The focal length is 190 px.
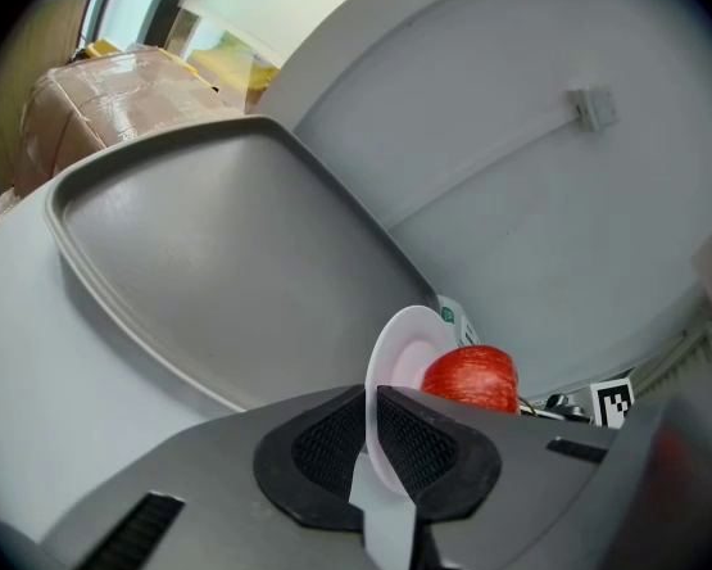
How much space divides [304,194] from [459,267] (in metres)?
0.418

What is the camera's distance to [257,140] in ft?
0.615

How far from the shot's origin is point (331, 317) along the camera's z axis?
6.84 inches

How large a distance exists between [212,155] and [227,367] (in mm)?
184

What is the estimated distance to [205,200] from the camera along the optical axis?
12.6 cm

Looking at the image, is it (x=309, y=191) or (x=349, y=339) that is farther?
(x=309, y=191)

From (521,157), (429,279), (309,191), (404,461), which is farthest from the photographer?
(429,279)

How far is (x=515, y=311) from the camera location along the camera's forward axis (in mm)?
521

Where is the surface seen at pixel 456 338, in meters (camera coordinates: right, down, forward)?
(0.153, 0.081, 0.267)

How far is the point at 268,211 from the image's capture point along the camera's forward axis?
0.550 ft

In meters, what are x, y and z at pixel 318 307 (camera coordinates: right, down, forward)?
(-0.033, 0.020, 0.168)

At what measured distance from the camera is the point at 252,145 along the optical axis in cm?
18.0

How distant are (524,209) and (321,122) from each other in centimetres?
44.4

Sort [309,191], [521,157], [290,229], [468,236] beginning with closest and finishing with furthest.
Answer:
[290,229]
[309,191]
[521,157]
[468,236]

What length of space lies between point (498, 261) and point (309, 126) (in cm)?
52.0

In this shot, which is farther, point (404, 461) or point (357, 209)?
point (357, 209)

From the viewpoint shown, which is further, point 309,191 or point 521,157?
point 521,157

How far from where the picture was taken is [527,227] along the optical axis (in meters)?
0.340

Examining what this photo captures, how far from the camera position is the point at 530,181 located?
0.276 m

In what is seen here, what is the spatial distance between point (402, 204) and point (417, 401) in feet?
1.259

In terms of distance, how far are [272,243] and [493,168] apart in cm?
39.9

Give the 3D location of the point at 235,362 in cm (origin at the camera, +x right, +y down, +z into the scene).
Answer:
(-7.7, 4.8, 10.7)

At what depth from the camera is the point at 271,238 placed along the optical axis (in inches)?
6.28
